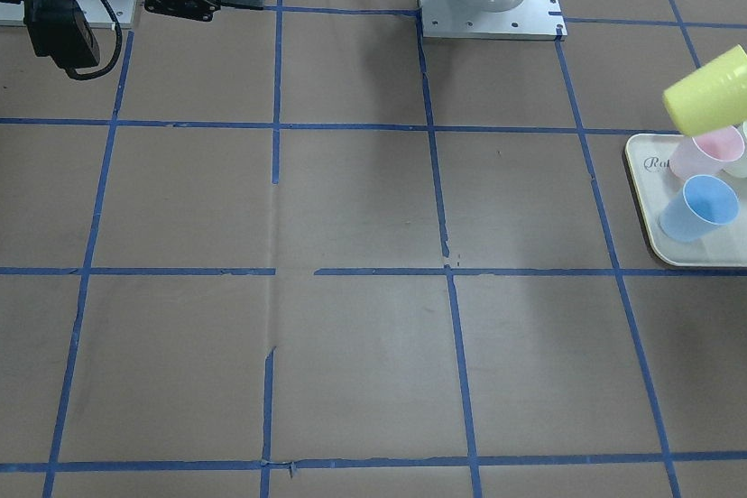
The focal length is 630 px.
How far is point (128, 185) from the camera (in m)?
0.906
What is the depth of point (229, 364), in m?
0.786
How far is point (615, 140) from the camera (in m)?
0.985
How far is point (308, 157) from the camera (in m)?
0.946
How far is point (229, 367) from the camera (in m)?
0.784
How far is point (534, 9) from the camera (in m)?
1.097
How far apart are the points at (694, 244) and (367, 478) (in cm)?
56.7
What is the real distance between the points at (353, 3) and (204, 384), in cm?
67.9
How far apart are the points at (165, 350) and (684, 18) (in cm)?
103.7
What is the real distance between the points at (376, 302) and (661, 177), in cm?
48.3
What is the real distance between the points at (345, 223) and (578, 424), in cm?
38.8
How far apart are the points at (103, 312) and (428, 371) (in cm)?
42.3
